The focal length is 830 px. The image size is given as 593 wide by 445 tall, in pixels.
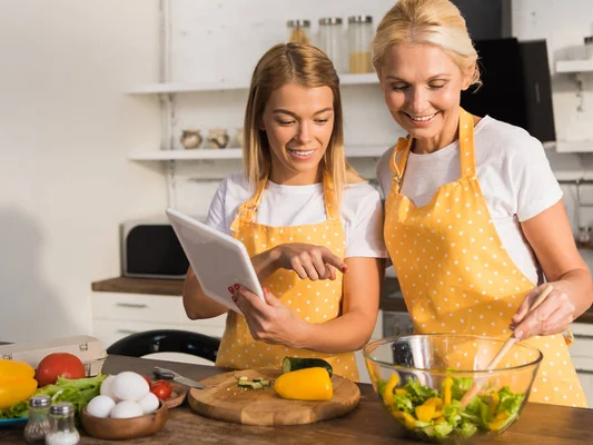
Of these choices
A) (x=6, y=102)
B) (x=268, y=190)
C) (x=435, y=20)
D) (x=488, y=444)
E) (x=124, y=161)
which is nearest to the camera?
(x=488, y=444)

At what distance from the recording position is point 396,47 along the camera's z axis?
1.66 m

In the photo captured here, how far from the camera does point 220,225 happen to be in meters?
2.03

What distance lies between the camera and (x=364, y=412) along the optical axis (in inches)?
58.5

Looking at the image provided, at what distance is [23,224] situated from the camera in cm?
343

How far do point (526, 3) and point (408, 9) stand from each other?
193cm

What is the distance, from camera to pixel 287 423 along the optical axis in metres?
1.42

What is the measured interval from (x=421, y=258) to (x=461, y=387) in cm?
55

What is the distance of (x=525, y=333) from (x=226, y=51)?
10.1 ft

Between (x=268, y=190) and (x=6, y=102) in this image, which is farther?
(x=6, y=102)

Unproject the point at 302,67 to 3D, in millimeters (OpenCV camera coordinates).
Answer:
(12, -345, 1845)

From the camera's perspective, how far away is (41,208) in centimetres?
351

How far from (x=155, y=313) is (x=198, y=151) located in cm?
80

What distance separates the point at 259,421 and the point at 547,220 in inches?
27.3

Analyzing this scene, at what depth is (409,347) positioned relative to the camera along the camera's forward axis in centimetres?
149

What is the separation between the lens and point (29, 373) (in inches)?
59.7

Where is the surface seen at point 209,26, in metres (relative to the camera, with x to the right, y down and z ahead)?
(-0.44, -1.00, 4.21)

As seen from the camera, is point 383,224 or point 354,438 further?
point 383,224

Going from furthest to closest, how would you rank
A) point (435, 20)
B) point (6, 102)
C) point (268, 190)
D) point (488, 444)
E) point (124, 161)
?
point (124, 161) > point (6, 102) > point (268, 190) > point (435, 20) > point (488, 444)

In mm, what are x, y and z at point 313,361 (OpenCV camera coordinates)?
(32, 264, 1581)

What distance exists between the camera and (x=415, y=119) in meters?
1.69

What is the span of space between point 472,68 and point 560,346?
61 centimetres

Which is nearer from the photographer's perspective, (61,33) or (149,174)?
(61,33)
